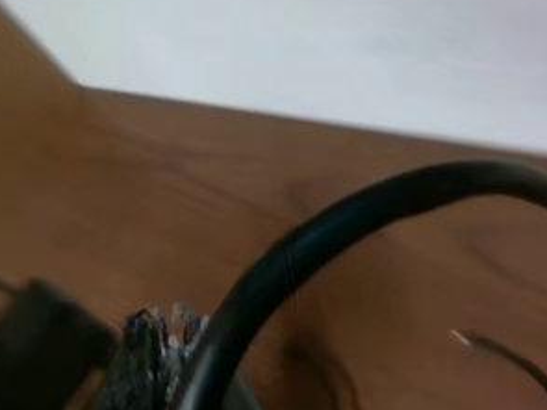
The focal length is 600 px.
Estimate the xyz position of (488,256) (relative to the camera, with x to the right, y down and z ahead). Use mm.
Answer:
(189, 45, 594)

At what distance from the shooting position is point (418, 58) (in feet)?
1.92

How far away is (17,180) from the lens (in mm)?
958

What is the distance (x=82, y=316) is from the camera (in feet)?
1.16

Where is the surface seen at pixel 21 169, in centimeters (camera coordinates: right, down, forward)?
(-43.2, -5.9, 97.6)

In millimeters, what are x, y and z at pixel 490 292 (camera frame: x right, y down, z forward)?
(184, 74, 577)

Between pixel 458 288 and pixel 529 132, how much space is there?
16.1 cm

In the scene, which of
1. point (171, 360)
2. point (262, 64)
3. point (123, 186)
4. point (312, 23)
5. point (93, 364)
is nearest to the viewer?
point (171, 360)

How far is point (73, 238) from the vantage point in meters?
0.83

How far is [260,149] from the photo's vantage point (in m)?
0.78

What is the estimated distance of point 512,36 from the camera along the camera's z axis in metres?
0.51

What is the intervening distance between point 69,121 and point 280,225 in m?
0.48

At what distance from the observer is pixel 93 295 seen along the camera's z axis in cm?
75.8

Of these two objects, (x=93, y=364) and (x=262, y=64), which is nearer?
(x=93, y=364)

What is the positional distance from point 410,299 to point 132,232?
366mm

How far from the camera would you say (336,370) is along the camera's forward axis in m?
0.59

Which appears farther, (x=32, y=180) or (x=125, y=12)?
(x=32, y=180)

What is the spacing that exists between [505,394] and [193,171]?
440 millimetres

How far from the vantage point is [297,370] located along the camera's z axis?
605 millimetres

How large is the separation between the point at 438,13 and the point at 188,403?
50.9 cm

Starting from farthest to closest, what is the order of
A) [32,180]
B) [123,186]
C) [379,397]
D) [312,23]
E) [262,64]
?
1. [32,180]
2. [123,186]
3. [262,64]
4. [312,23]
5. [379,397]

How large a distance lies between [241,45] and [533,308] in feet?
1.28

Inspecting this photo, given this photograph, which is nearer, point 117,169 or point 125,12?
point 125,12
